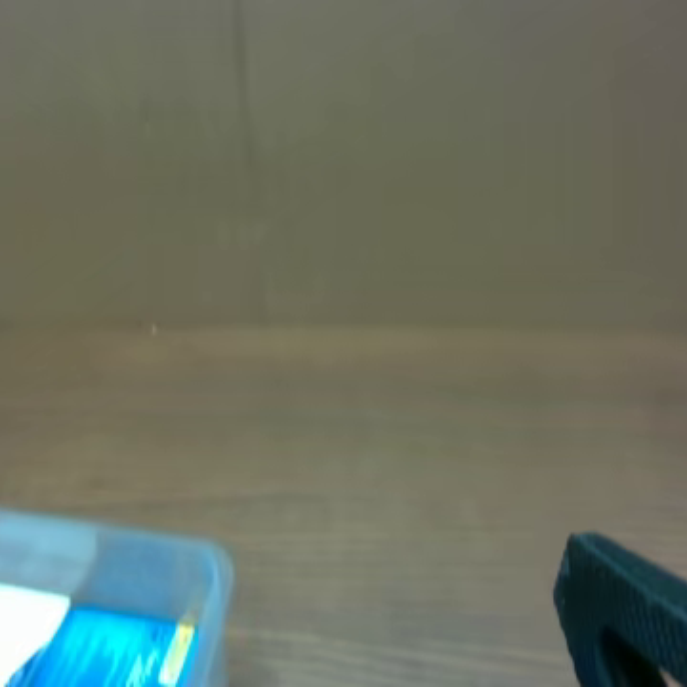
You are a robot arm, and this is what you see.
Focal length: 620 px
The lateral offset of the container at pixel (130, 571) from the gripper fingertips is 0.072 m to the left.
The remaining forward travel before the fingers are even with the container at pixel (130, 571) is 0.194 m.
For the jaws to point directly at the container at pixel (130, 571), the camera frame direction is down.
